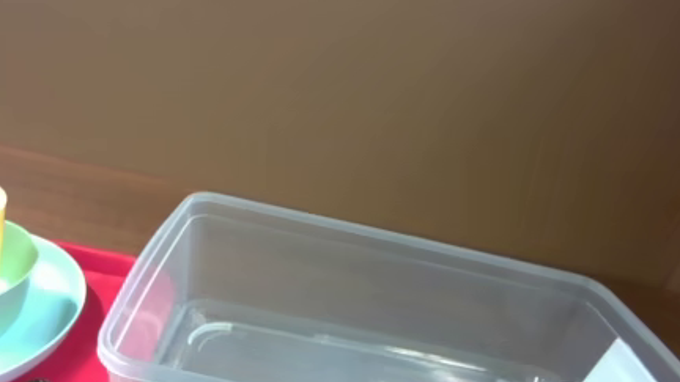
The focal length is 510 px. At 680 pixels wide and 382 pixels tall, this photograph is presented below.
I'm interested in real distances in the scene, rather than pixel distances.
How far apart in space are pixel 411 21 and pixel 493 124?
0.487ft

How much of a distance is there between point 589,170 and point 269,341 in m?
0.437

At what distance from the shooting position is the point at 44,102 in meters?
0.563

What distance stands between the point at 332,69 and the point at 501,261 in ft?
0.938

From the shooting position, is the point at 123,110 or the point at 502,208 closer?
the point at 123,110

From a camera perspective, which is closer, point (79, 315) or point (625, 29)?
point (79, 315)

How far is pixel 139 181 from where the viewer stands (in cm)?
58.1

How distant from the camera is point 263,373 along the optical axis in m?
0.349

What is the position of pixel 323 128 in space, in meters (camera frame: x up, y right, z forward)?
(0.070, -0.020, 0.585)

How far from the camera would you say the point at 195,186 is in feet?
1.986

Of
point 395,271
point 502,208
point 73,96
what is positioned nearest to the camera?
point 395,271

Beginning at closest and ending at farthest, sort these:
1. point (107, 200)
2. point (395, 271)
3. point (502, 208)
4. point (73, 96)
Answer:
point (395, 271)
point (107, 200)
point (73, 96)
point (502, 208)

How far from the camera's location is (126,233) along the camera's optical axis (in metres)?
0.472

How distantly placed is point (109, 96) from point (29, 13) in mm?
114

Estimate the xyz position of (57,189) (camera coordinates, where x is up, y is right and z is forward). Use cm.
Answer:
(0.2, -29.6, 51.5)

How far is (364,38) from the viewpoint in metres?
0.550

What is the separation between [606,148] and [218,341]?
0.487m

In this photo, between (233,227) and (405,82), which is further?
(405,82)

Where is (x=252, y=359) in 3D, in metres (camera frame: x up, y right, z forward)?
(-0.121, -0.063, 0.358)

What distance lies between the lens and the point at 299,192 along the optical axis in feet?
2.016

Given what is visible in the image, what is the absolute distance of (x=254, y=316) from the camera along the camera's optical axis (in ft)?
1.273

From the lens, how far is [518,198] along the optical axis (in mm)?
627

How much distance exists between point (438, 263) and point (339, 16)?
0.296 meters
